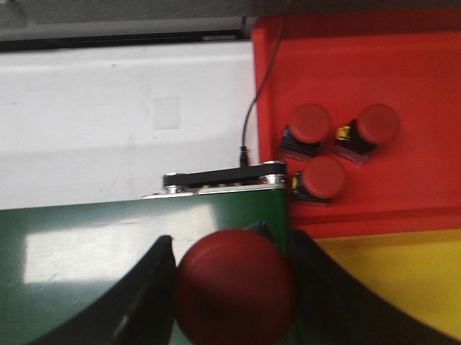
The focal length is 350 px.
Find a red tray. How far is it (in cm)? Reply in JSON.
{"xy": [343, 62], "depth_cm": 41.5}
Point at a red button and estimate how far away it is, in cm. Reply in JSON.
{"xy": [310, 125], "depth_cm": 31.5}
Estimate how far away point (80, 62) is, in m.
0.42
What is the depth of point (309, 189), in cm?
30.2
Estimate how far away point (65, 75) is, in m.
0.42
